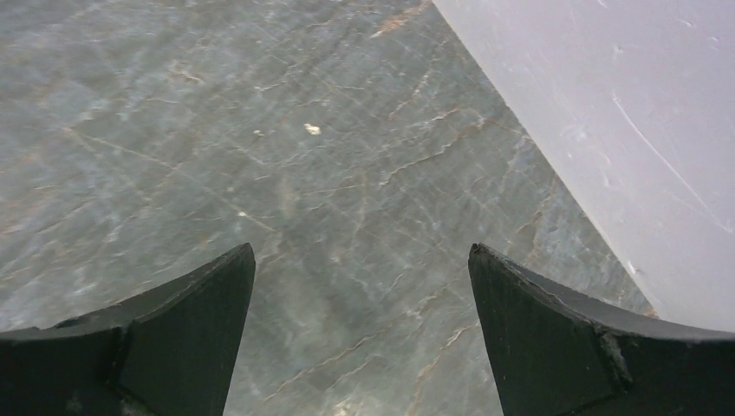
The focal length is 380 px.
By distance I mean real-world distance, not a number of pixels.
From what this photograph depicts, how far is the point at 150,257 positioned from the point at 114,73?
0.378 feet

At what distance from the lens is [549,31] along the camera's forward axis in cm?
28.1

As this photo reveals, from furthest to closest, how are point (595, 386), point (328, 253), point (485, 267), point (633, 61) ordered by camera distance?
1. point (633, 61)
2. point (328, 253)
3. point (485, 267)
4. point (595, 386)

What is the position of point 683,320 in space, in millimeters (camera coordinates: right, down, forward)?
(252, 88, 295)

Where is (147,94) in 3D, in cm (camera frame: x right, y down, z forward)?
(-13.0, -6.9, 22.2)

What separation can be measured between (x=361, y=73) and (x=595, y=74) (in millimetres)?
169

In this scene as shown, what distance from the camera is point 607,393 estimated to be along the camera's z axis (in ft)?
0.21

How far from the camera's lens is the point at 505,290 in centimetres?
11.1

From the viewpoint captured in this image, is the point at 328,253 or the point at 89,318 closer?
the point at 89,318

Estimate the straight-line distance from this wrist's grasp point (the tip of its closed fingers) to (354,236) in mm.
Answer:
78

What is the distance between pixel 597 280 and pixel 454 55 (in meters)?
0.20

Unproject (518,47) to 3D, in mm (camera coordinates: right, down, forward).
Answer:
(126, -133, 306)

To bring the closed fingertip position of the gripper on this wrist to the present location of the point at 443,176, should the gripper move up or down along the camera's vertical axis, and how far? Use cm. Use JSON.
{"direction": "up", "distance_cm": 3.9}

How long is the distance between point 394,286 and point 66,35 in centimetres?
24.6

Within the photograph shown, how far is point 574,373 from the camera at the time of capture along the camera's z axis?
0.07 meters

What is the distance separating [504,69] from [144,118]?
27.7cm

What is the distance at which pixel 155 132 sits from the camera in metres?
0.22

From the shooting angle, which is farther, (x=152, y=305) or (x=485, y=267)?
(x=485, y=267)

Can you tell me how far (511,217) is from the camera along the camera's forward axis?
0.26 meters

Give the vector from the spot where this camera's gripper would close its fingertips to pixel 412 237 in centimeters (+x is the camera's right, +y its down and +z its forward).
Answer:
(3.1, 0.1, 8.8)

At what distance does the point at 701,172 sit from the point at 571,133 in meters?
0.09

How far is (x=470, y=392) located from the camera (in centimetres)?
21.7

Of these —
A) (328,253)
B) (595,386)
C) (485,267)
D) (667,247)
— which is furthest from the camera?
(667,247)

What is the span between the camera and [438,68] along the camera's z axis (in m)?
0.28

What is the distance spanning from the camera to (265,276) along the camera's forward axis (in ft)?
0.68

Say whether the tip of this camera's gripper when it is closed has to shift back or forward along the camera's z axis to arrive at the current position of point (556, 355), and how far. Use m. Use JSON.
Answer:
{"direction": "back", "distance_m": 0.068}

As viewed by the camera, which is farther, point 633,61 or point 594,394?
point 633,61
